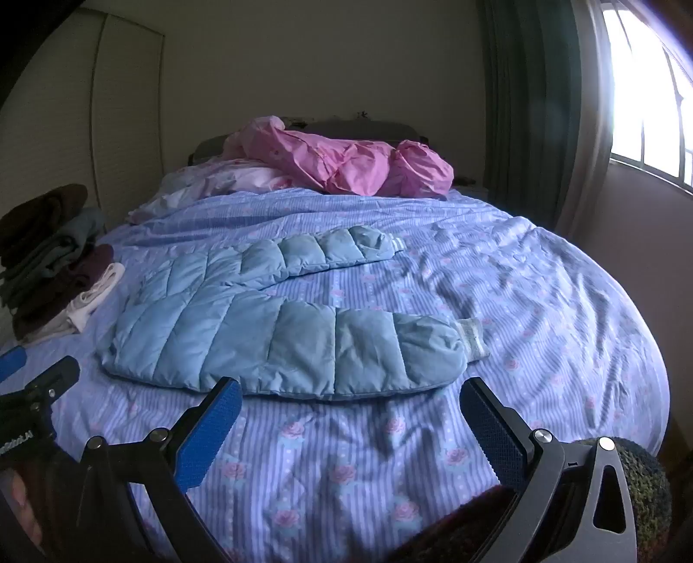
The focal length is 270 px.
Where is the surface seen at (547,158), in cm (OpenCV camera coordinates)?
(127.6, -90.5, 119.9)

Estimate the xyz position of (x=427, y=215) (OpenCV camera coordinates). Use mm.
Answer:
(219, -235, 713)

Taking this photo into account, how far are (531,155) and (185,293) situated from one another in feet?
6.75

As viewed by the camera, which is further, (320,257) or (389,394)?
(320,257)

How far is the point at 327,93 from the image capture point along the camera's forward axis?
170.6cm

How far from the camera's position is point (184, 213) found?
0.63 meters

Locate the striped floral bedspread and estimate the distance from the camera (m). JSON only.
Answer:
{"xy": [542, 303], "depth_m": 0.361}

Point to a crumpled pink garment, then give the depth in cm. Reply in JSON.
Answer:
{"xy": [346, 160], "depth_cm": 83.4}

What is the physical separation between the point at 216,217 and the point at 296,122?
1600 millimetres

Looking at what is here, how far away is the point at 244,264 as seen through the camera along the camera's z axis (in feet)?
1.32

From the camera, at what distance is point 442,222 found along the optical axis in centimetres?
67.3

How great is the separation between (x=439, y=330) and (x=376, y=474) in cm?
16.5

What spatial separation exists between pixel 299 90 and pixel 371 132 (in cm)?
72.2

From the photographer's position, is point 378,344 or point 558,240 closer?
point 378,344

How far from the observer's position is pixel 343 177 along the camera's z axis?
791mm

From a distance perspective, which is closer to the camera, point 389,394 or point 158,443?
point 158,443

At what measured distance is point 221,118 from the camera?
1694 millimetres

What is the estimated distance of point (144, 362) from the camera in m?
0.24

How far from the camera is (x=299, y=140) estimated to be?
2.522 feet
